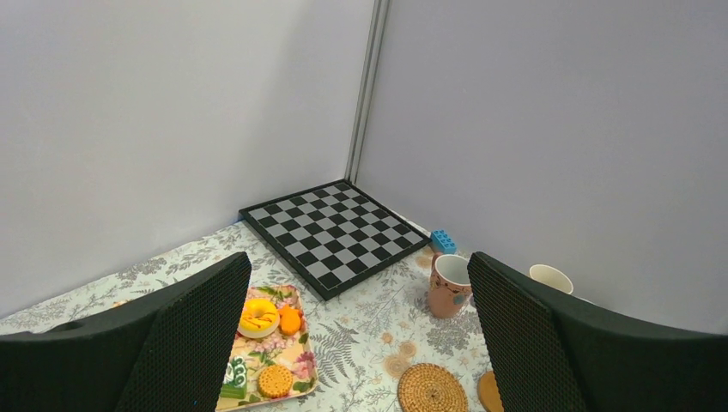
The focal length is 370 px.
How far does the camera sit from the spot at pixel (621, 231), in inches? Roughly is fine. 28 inches
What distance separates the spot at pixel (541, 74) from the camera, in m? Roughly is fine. 0.71 meters
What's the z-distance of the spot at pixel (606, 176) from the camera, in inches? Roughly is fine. 28 inches
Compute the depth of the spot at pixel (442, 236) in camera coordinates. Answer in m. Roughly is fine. 0.85 meters
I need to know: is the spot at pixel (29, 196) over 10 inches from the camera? Yes
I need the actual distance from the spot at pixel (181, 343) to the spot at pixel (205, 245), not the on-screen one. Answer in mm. 710 millimeters
